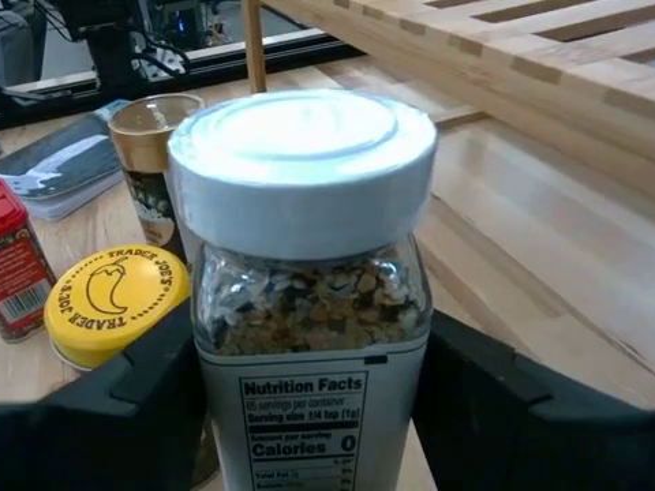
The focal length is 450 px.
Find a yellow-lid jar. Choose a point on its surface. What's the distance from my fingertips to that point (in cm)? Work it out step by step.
Where the fingertips would meet: pixel (308, 320), depth: about 10.9 cm
Yellow-lid jar: pixel (122, 288), depth: about 15.0 cm
Forward = object depth - fingertip depth = 15.0 - 10.9 = 4.1 cm
Right of the fingertips: about -5.9 cm
Down from the fingertips: about -0.4 cm
Distance = sqrt(forward^2 + right^2 + down^2) = sqrt(4.1^2 + (-5.9)^2 + (-0.4)^2) = 7.2 cm
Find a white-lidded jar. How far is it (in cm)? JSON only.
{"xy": [303, 162], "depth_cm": 6.5}
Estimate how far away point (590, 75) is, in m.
0.099
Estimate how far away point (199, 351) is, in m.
0.079
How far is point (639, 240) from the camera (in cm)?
29.7
